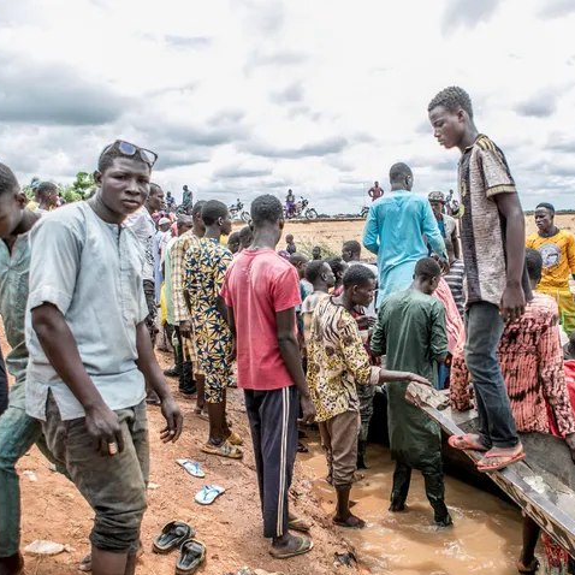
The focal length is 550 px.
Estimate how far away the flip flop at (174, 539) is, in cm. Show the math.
Edges: (153, 551), (190, 525)
Real span ~ 25.3 cm
Apparent span = sqrt((190 - 153)**2 + (551 - 525)**2) = 45 px
Distance = focal length * real span / apparent span = 550 * 25.3 / 45 = 309.2 cm
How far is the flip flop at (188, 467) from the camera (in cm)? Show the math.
Edges: (176, 459), (204, 477)
Real span ~ 24.6 cm
Apparent span = sqrt((204 - 176)**2 + (477 - 459)**2) = 33 px
Distance = focal length * real span / apparent span = 550 * 24.6 / 33 = 410.0 cm
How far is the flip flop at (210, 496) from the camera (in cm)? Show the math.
Edges: (198, 503), (217, 485)
Real span ~ 18.5 cm
Apparent span = sqrt((217 - 198)**2 + (503 - 485)**2) = 26 px
Distance = focal length * real span / apparent span = 550 * 18.5 / 26 = 391.3 cm
